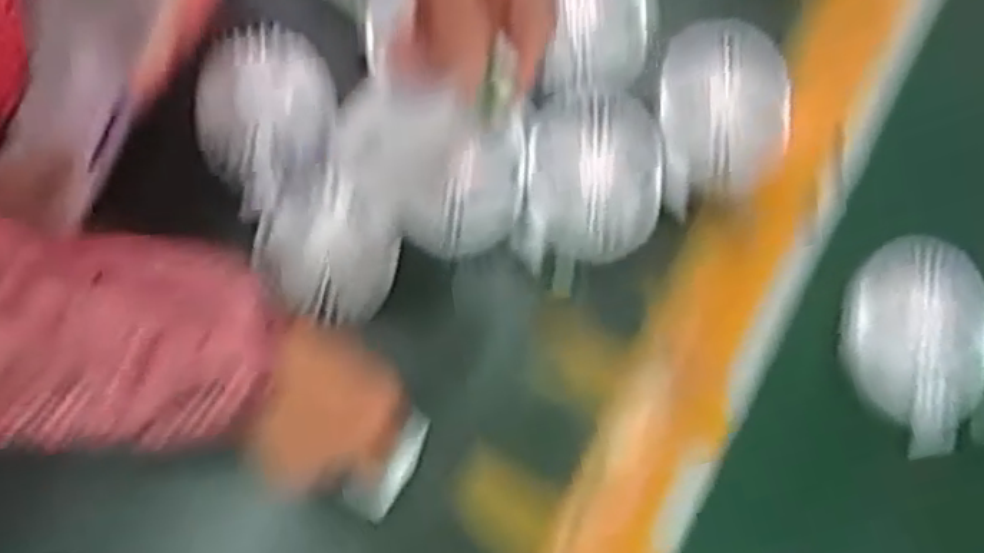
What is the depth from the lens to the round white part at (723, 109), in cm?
61.3
